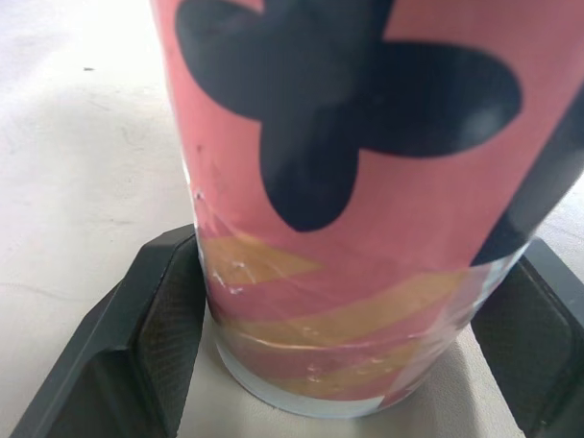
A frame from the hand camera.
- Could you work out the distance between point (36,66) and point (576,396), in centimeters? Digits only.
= 24.9
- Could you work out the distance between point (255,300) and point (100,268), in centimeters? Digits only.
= 6.5
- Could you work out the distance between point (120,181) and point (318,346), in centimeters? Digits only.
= 10.1
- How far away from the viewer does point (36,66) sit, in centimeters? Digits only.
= 19.7
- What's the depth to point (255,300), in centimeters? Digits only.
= 6.2
